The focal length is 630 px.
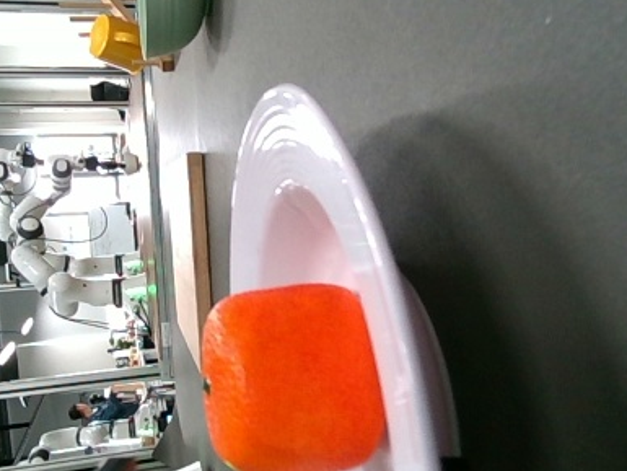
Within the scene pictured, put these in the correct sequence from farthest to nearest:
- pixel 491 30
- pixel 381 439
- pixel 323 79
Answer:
pixel 323 79, pixel 381 439, pixel 491 30

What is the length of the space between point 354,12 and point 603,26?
0.422 ft

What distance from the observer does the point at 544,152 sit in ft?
0.425

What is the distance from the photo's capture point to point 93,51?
955mm

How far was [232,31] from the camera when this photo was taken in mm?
462

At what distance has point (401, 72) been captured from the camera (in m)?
0.193

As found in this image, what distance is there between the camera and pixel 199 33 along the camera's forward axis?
62.8cm

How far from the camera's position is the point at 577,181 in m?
0.120

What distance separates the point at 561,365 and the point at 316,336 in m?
0.064

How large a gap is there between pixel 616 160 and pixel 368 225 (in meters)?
0.048

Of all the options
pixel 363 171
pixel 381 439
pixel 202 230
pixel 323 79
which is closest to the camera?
pixel 381 439

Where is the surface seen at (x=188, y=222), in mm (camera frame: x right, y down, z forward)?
(-142, -14, 715)

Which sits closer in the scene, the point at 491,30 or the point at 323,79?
the point at 491,30

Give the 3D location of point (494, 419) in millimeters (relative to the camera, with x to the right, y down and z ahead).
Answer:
(44, 45, 151)

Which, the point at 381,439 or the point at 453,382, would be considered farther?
the point at 381,439

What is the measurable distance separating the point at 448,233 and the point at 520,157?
0.037 m

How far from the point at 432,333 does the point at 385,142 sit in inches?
2.71

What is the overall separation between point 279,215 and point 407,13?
85 mm

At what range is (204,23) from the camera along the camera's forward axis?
588 mm

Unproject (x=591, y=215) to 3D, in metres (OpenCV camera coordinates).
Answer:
(0.052, -0.004, 0.117)

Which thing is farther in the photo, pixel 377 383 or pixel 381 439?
pixel 381 439

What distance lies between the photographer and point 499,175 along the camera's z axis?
0.477 feet

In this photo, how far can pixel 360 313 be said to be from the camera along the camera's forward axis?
17.6 cm
